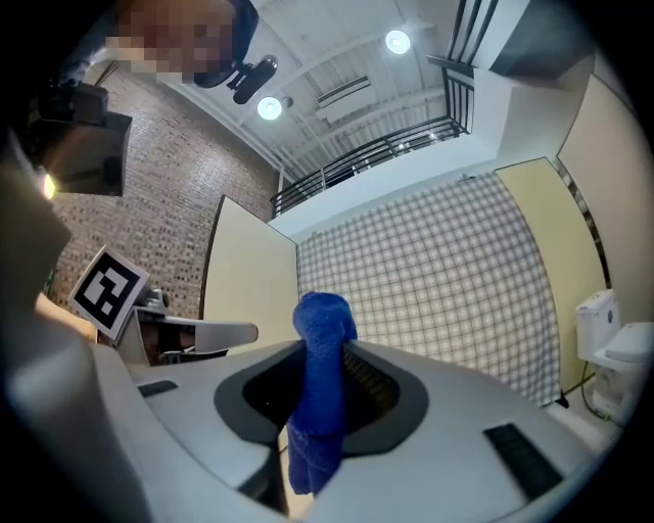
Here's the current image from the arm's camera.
What's the distance from my viewpoint to pixel x=453, y=176?
Answer: 995 millimeters
What's the distance from my viewpoint to pixel x=287, y=335?
Answer: 1172 millimeters
What's the distance from my viewpoint to pixel x=387, y=342?
Answer: 935 millimeters
What's the distance from my viewpoint to pixel x=263, y=365?
Answer: 64 millimeters
What's the distance from my viewpoint to pixel x=377, y=263?
Answer: 1144 millimeters
What's the distance from my viewpoint to pixel x=338, y=364?
Answer: 98 millimeters
Between pixel x=338, y=364 and pixel x=453, y=176, what's the distance?
Answer: 1603 millimeters
Work out how far pixel x=377, y=263 is from pixel x=331, y=266.
Answer: 393 millimeters
